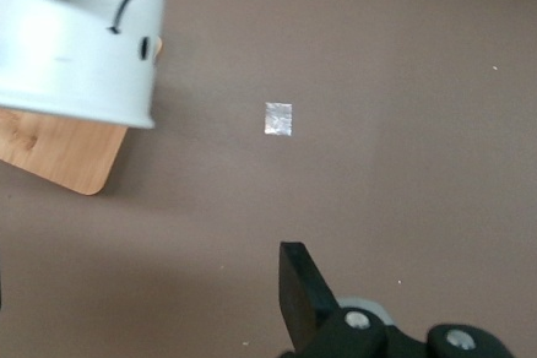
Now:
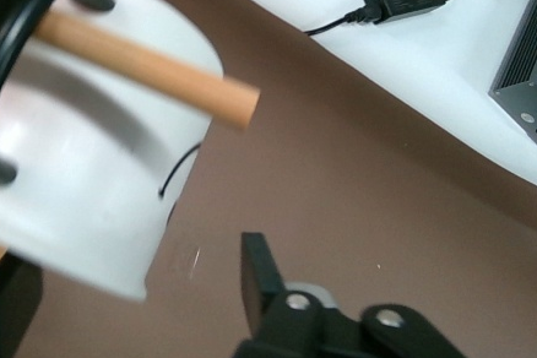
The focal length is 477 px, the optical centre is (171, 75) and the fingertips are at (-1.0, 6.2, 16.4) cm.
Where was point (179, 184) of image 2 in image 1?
[142, 19]
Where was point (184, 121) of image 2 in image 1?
out of view
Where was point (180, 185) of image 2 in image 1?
[146, 21]
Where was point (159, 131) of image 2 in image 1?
out of view
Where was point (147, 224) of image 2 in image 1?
[108, 58]
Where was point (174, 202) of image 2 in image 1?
[144, 38]
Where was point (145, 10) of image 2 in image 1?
out of view
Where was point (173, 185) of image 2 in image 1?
[131, 21]
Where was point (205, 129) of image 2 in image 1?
out of view
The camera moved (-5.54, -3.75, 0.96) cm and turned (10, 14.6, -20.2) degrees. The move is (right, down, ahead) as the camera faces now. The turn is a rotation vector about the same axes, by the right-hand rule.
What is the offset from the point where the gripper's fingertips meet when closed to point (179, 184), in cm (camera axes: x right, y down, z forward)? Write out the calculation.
In image 1: (142, 19)
Lens distortion: small
With the camera's turn undone = (142, 19) rotated by (-10, -14.6, 20.2) degrees = (26, 72)
Disparity in x = 26 - 179 = -153 px
Pixels from centre = 26 - 171 = -145 px
Depth = (focal length * move right - pixels from centre * move ahead) / disparity = (477 * (-5.54) - (-145) * 0.96) / (-153) = (-2642.58 - (-139.2)) / (-153) = -2503.38 / (-153) = 16.4 cm
Right of the camera = (x - centre x) * depth / focal length = (179 - 171) * 16.4 / 477 = 0.3 cm
Down from the camera = (y - centre y) * depth / focal length = (184 - 75) * 16.4 / 477 = 3.7 cm
Offset = (right, down, depth) - fingertips = (0.3, 3.7, 16.4) - (-1.0, 6.2, 16.4) = (1.3, -2.5, 0.0) cm
Is that point where the fingertips would close? no
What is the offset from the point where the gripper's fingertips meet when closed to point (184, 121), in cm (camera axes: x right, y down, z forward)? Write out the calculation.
In image 1: out of view, so can't triangulate
Depth ~ 15.5 cm
Right of the camera = (x - centre x) * depth / focal length = (184 - 171) * 15.5 / 477 = 0.4 cm
Down from the camera = (y - centre y) * depth / focal length = (121 - 75) * 15.5 / 477 = 1.5 cm
Offset = (right, down, depth) - fingertips = (0.4, 1.5, 15.5) - (-1.0, 6.2, 16.4) = (1.4, -4.7, -0.9) cm
Is that point where the fingertips would close? no
